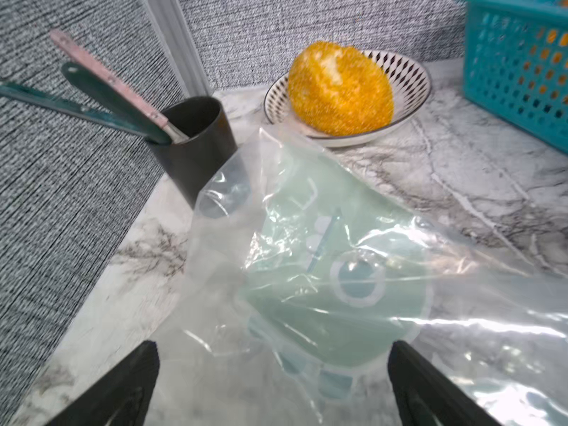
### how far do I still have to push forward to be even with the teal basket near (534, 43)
About 7.5 in

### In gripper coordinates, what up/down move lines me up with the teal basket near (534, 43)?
Up: 4.8 in

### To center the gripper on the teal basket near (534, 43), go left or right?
Right

